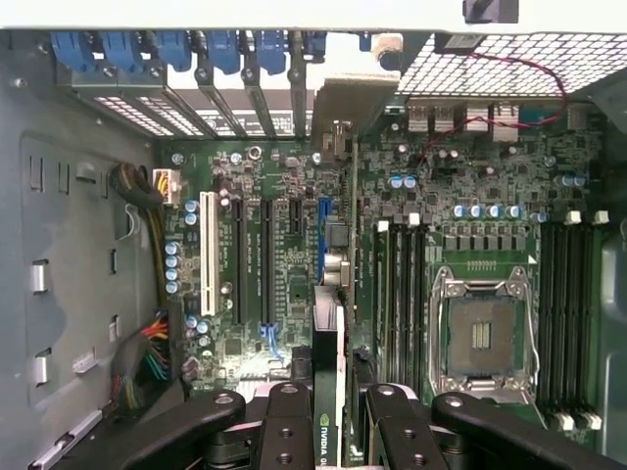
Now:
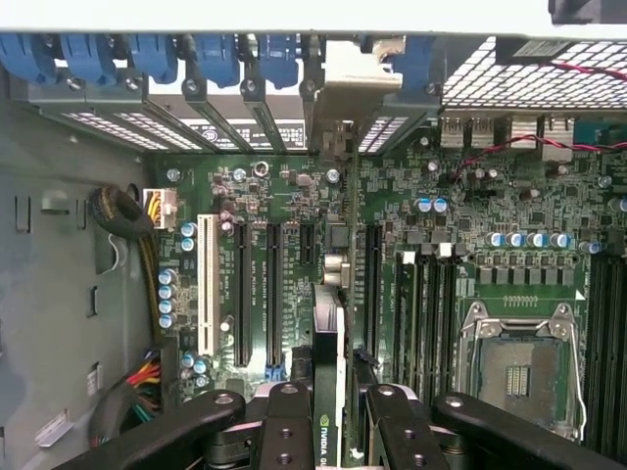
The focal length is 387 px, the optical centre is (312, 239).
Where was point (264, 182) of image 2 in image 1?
[257, 164]
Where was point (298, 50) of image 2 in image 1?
[285, 45]
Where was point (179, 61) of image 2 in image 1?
[193, 54]
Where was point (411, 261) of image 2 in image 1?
[385, 229]
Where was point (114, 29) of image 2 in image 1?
[153, 27]
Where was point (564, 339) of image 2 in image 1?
[520, 297]
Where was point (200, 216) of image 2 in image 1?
[202, 193]
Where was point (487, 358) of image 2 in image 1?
[454, 316]
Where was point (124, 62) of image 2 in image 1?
[148, 55]
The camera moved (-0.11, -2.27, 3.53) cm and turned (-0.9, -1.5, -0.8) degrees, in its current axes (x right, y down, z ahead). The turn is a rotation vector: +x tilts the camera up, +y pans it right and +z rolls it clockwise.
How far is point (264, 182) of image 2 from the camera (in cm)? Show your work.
Same point in image 1: (257, 164)
Lens distortion: small
Without the rotation = (257, 164) rotated by (0.9, 1.5, 0.8) degrees = (268, 157)
Parallax in y = 157 - 182 = -25 px
Pixels from centre = 157 - 239 = -82 px
Depth = (focal length · move down - pixels from centre · move ahead) / parallax = (387 · (-2.27) - (-82) · 3.53) / (-25) = (-878.49 - (-289.46)) / (-25) = -589.03 / (-25) = 23.6 cm
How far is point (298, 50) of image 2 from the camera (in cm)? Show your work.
Same point in image 1: (285, 45)
Lens distortion: small
Without the rotation = (285, 45) rotated by (0.9, 1.5, 0.8) degrees = (298, 37)
Parallax in y = 37 - 50 = -13 px
Pixels from centre = 37 - 239 = -202 px
Depth = (focal length · move down - pixels from centre · move ahead) / parallax = (387 · (-2.27) - (-202) · 3.53) / (-13) = (-878.49 - (-713.06)) / (-13) = -165.43 / (-13) = 12.7 cm
